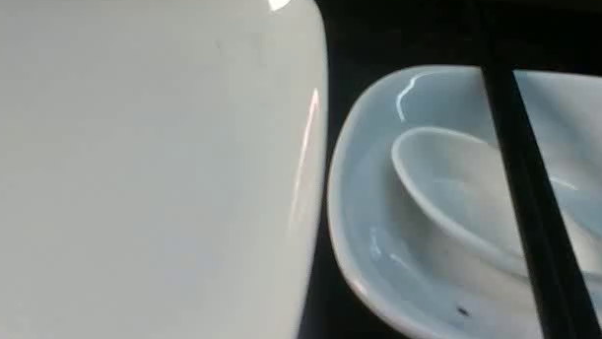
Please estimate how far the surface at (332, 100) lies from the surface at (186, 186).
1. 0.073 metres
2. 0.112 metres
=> 1
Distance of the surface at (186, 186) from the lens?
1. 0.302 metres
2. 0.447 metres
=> 1
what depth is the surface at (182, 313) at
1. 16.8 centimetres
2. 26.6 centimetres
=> 2
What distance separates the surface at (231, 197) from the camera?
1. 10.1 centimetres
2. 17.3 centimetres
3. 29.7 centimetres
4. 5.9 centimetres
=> 3
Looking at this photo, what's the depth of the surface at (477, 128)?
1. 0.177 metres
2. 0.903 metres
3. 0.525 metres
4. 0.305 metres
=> 4
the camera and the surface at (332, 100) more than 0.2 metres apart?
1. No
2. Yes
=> 2
